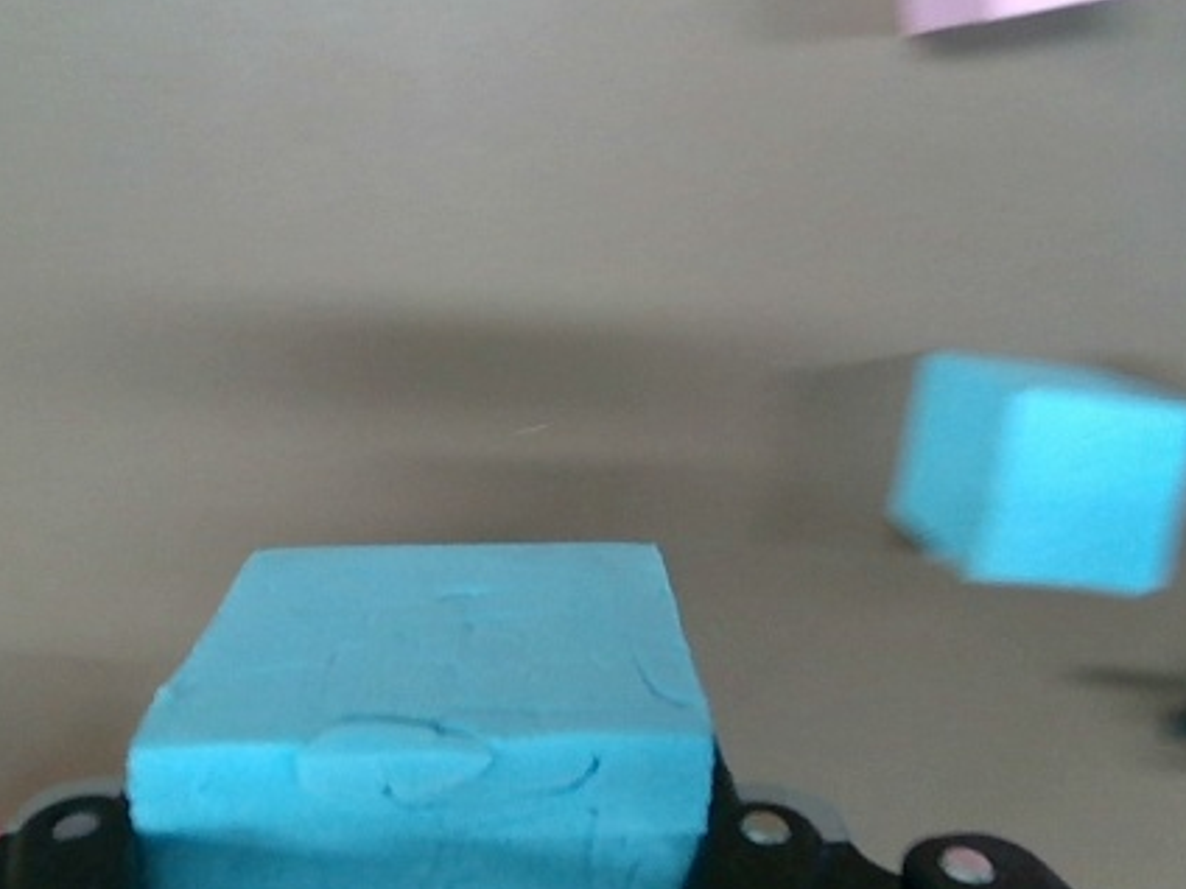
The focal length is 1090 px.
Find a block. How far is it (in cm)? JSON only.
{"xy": [426, 756], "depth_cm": 10.5}
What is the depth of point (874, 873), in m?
0.12
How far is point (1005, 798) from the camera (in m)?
0.40
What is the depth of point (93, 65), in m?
0.33
